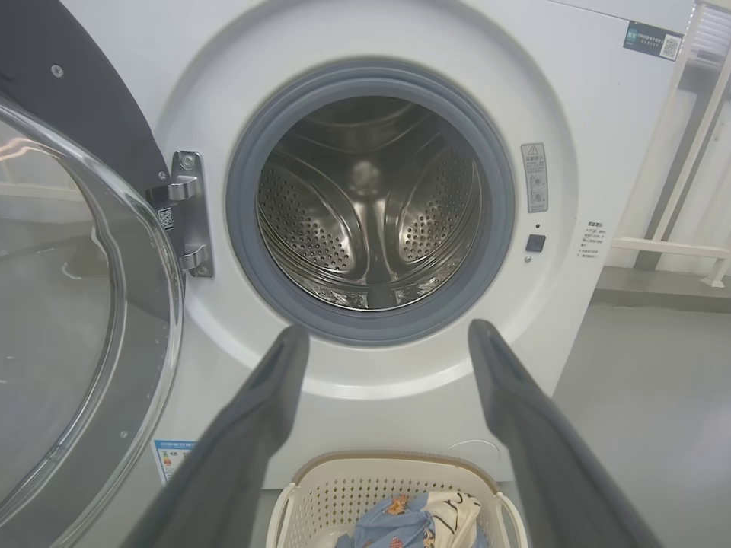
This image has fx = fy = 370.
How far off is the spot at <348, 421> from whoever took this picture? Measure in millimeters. approx. 548 millimeters
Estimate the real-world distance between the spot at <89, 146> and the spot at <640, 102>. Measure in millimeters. approx. 516 millimeters
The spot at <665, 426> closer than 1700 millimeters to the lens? yep
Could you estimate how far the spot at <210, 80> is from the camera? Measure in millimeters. approx. 383 millimeters
